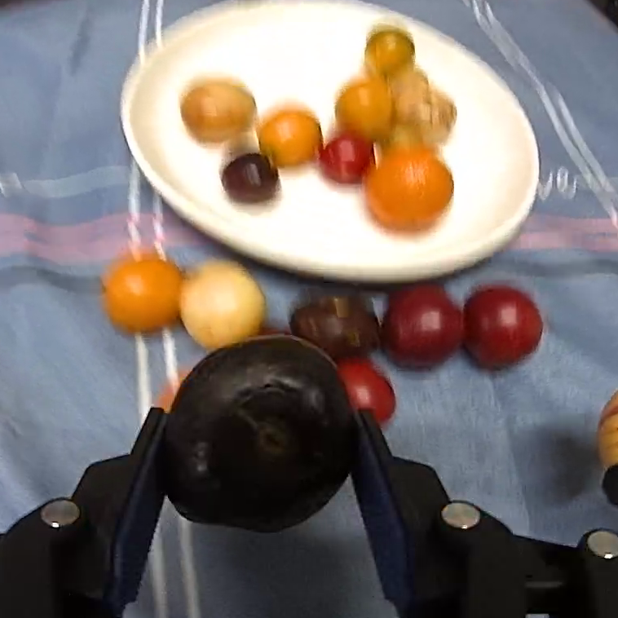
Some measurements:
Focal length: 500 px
Query: what is distance of the orange near (410, 184) to the camera
Measure in millimetres. Return JSON.
Result: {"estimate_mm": 233}
Query: Find the distance between the white plate near (292, 48) and the camera. Measure in millimetres. Return JSON.
Result: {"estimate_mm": 339}
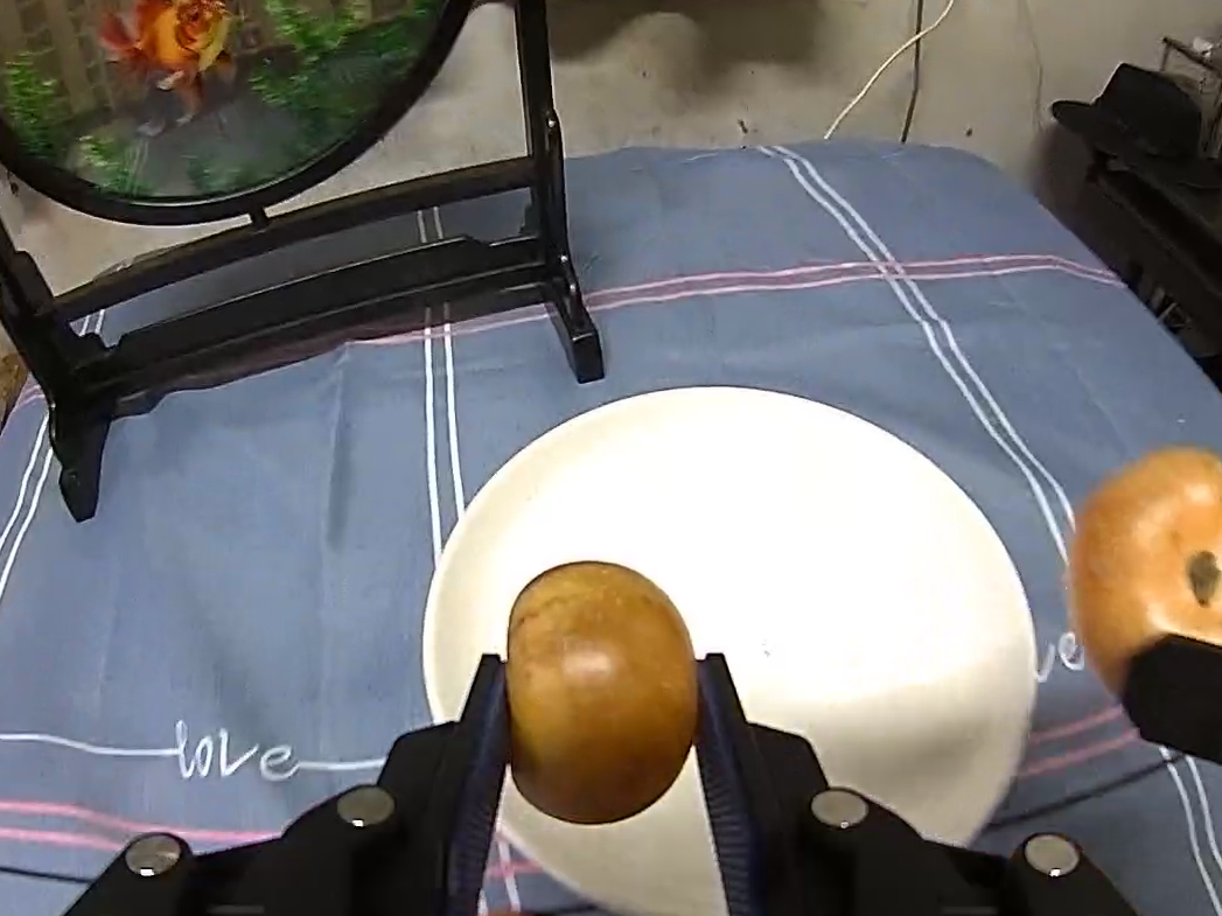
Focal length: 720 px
Query: what is distance of the brownish-yellow round fruit near (601, 663) to the camera
Measure in millimetres. Return JSON.
Result: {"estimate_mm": 108}
Query: Find the distance between the white plate near (861, 599) and the camera. Measure in millimetres. Return JSON.
Result: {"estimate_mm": 306}
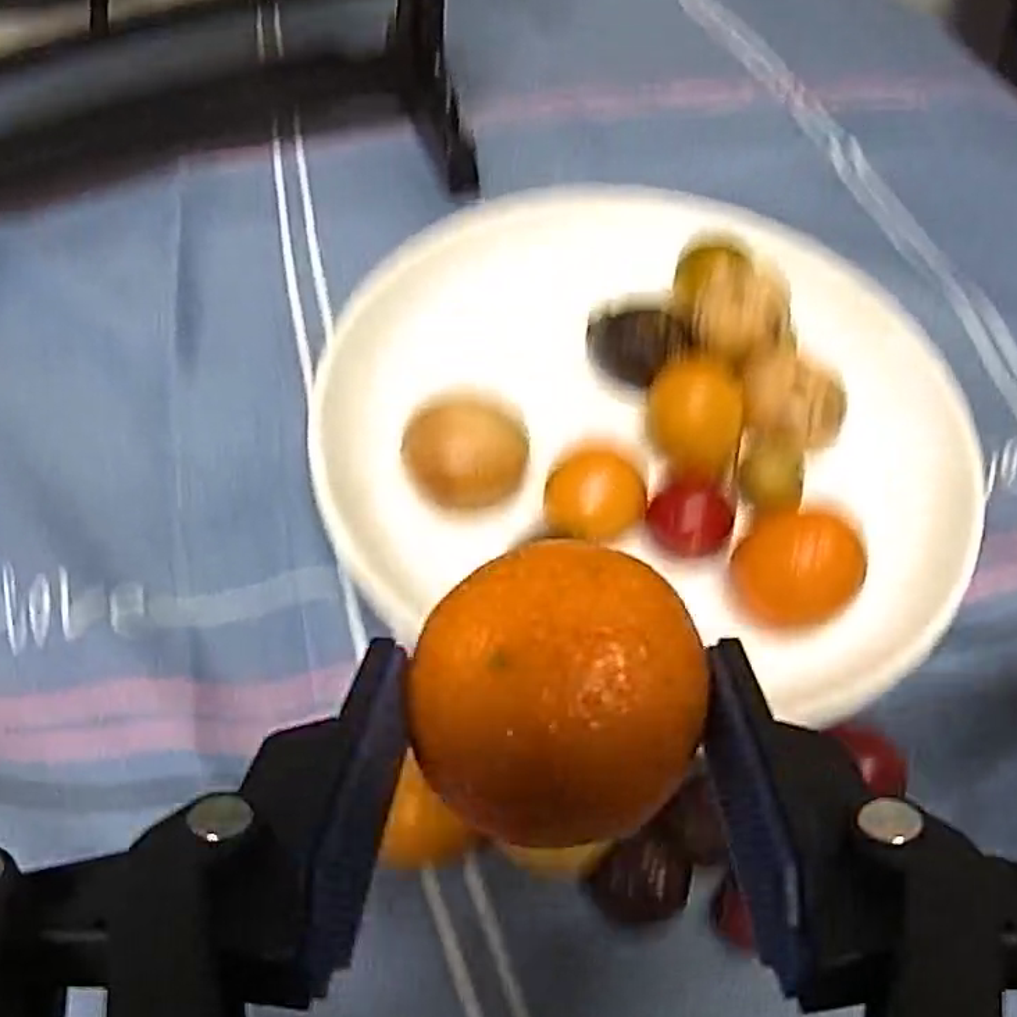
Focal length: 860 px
Query: what is distance of the orange near (555, 684) to the camera
Measure in millimetres. Return JSON.
Result: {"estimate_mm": 104}
Query: Find the distance between the black stand near (77, 118) and the camera. Measure in millimetres. Return JSON.
Result: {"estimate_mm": 382}
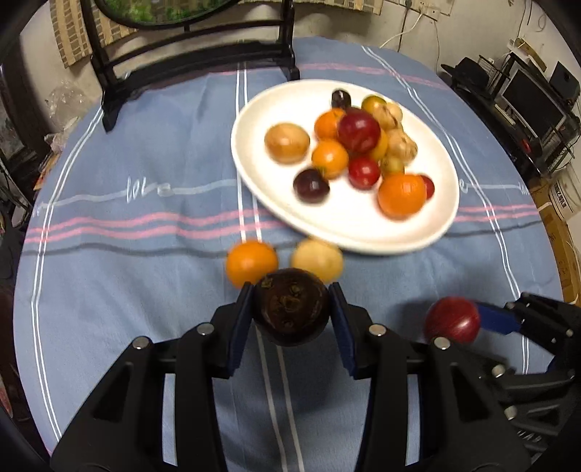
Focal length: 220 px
Query: what is distance of the white plate near (349, 220) to the camera
Measure in millimetres. Return JSON.
Result: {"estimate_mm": 193}
Query: Find the distance between the red tomato near (364, 169) and the camera. Measure in millimetres. Return JSON.
Result: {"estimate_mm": 192}
